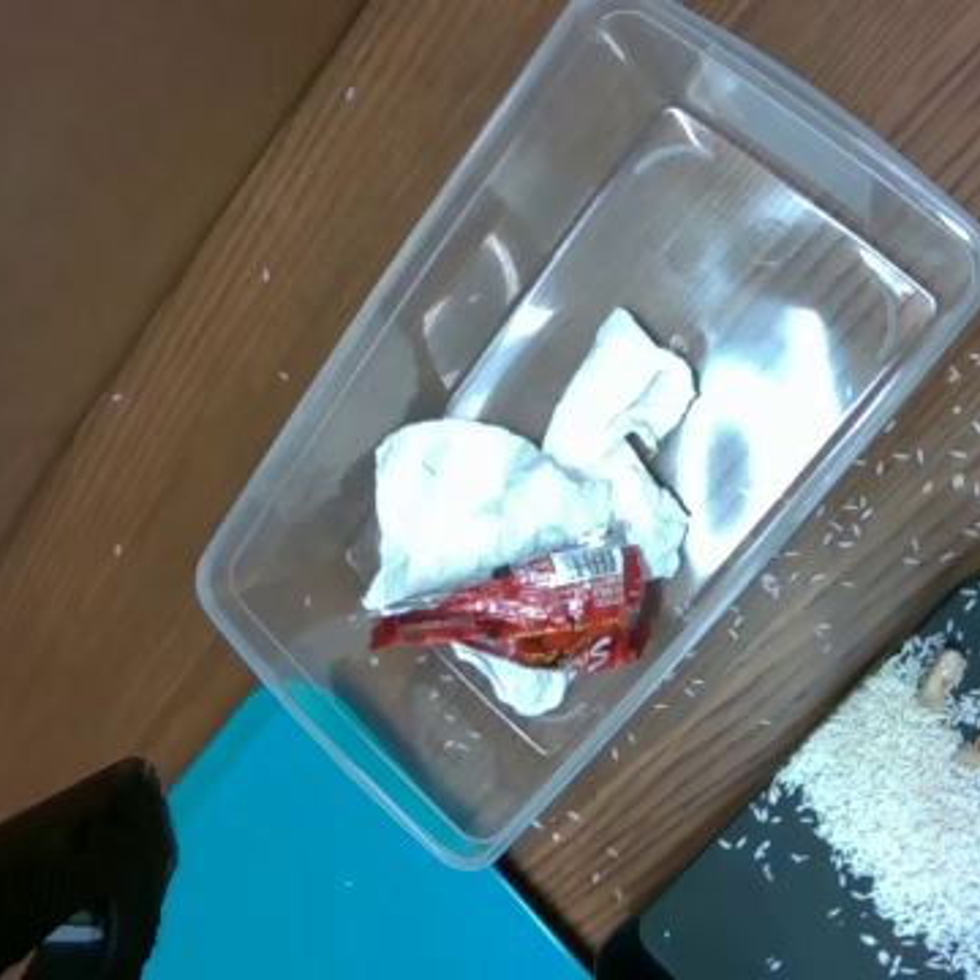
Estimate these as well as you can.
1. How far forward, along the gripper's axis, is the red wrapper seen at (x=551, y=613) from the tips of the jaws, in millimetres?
281 millimetres
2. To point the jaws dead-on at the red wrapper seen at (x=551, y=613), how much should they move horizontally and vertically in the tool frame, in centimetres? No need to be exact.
left 2 centimetres and down 16 centimetres
